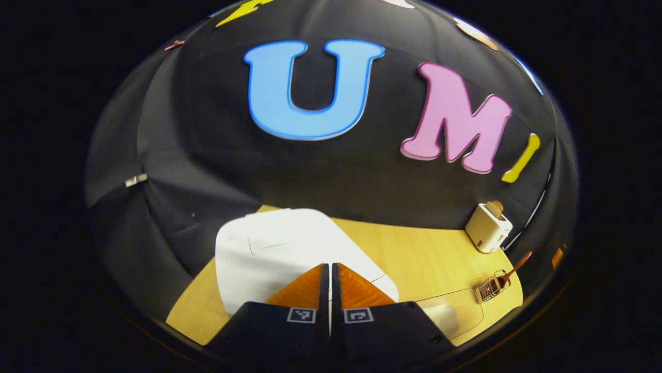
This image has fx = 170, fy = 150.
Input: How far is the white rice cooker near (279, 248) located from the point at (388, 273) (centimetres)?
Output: approximately 34.7 cm
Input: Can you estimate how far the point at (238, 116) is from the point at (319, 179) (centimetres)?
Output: approximately 31.7 cm
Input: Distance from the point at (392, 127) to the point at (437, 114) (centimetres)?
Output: approximately 12.9 cm
